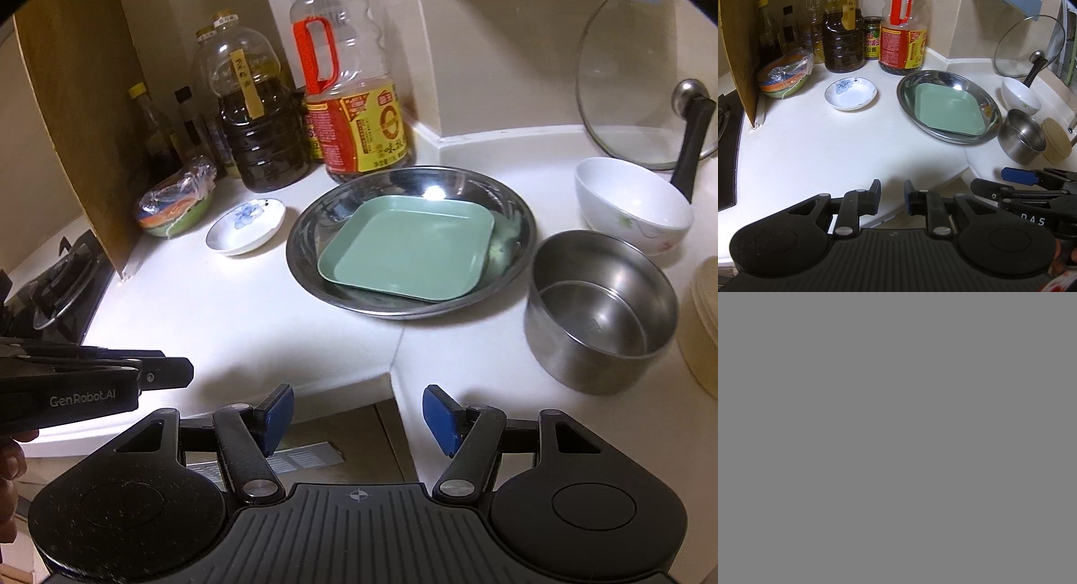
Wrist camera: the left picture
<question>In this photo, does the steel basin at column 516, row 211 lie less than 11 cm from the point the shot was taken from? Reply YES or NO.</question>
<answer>NO</answer>
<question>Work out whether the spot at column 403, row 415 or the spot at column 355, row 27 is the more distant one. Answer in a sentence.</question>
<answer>The spot at column 355, row 27 sits farther back.</answer>
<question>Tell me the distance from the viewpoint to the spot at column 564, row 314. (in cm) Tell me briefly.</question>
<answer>Estimated at 22.1 cm.</answer>
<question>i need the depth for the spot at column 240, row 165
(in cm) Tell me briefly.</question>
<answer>Estimated at 45.0 cm.</answer>
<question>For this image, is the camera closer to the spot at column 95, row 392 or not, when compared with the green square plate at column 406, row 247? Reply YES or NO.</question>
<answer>YES</answer>
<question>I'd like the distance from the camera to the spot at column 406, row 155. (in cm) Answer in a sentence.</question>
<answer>That's 40.5 cm.</answer>
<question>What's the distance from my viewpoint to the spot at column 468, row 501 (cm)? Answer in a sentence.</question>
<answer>The camera is 5.4 cm from the spot at column 468, row 501.</answer>
